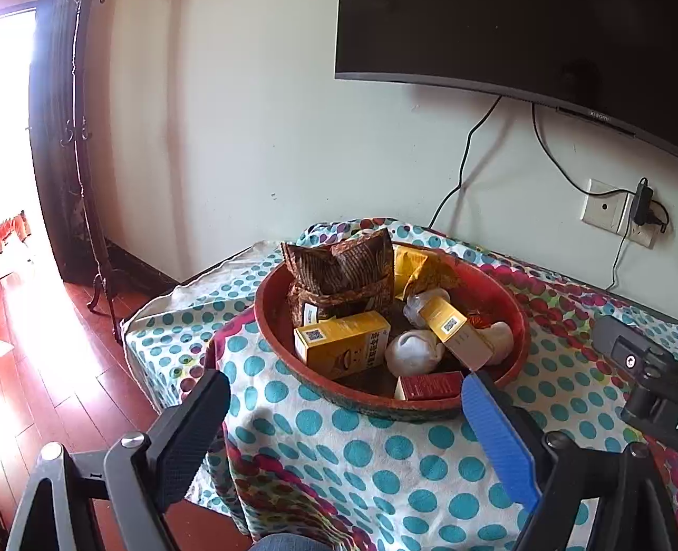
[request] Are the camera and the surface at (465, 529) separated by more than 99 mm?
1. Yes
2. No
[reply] 1
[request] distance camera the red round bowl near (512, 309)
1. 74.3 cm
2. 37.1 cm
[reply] 2
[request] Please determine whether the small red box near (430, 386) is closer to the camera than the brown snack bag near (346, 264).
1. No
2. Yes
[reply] 2
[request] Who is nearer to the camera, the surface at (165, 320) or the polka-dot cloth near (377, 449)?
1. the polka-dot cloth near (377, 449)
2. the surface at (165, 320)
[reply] 1
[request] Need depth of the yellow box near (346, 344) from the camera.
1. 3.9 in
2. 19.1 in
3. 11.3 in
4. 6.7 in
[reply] 3
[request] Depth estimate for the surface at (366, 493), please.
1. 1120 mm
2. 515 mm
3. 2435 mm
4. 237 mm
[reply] 4
